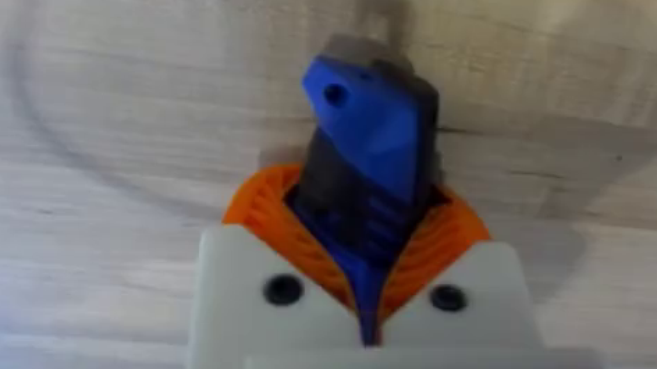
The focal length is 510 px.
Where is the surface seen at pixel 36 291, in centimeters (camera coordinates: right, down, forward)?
(-12.1, 4.4, 22.2)

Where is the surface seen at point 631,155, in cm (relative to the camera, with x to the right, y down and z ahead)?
(11.9, -1.1, 19.2)

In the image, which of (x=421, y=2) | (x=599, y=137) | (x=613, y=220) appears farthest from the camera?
(x=613, y=220)

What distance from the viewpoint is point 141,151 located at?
7.42 inches

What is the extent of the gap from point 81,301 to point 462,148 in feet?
0.562

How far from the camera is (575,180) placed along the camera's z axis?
197mm

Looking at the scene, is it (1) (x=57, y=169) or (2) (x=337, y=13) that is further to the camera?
(1) (x=57, y=169)

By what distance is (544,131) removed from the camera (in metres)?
0.186

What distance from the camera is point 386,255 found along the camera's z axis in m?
0.172

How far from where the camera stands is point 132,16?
164 mm

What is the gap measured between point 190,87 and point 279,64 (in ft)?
0.104

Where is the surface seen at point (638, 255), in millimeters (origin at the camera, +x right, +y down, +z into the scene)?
(136, 31, 218)

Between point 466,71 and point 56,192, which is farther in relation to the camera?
point 56,192

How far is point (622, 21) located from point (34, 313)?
0.259m

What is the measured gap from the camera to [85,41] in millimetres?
168

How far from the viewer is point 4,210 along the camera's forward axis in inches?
7.92

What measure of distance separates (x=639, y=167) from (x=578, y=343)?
0.098m

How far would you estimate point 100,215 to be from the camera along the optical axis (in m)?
0.203

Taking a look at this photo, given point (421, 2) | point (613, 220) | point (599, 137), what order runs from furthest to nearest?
point (613, 220)
point (599, 137)
point (421, 2)

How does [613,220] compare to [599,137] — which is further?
[613,220]

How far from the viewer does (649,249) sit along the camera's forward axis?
0.709ft

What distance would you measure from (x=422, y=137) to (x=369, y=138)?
0.057 feet

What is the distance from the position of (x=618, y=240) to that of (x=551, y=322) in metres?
0.051
